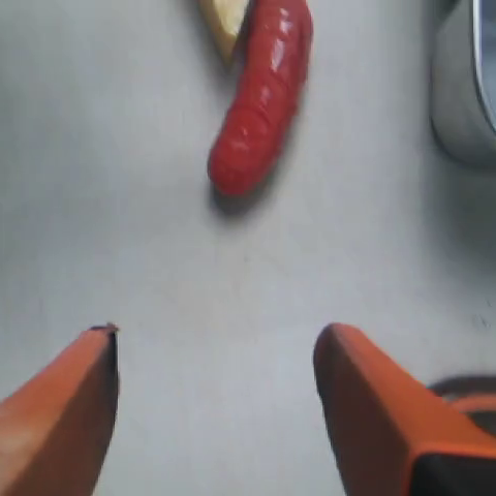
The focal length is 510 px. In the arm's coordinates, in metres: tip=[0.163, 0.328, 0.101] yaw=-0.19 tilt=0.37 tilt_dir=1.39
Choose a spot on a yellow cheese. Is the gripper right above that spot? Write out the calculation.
Yellow cheese: at (224, 20)
Going straight down, the gripper lands at: (220, 300)
Error right in the image ≈ 0.000 m
Error up in the image ≈ 0.117 m
Image right, in the arm's axes = (cos(yaw), sin(yaw)) = (cos(-0.19), sin(-0.19)) = (0.982, -0.189)
Image up, in the arm's axes = (-sin(yaw), cos(yaw)) = (0.189, 0.982)
Move = error right × image right + error up × image up = 0.000 × (0.982, -0.189) + 0.117 × (0.189, 0.982) = (0.022, 0.115) m
New position = tip + move = (0.163, 0.328) + (0.022, 0.115) = (0.185, 0.443) m
Length of the move = √(0.022² + 0.115²) = 0.117 m
Lined up (within 0.02 m)? 0.117 ≥ 0.02, so no
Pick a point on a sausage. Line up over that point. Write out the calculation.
Sausage: at (264, 97)
Going straight down, the gripper lands at: (220, 300)
Error right in the image ≈ 0.016 m
Error up in the image ≈ 0.086 m
Image right, in the arm's axes = (cos(yaw), sin(yaw)) = (cos(-0.19), sin(-0.19)) = (0.982, -0.189)
Image up, in the arm's axes = (-sin(yaw), cos(yaw)) = (0.189, 0.982)
Move = error right × image right + error up × image up = 0.016 × (0.982, -0.189) + 0.086 × (0.189, 0.982) = (0.032, 0.081) m
New position = tip + move = (0.163, 0.328) + (0.032, 0.081) = (0.195, 0.409) m
Length of the move = √(0.032² + 0.081²) = 0.087 m
Lined up already (within 0.02 m)? 0.087 ≥ 0.02, so no
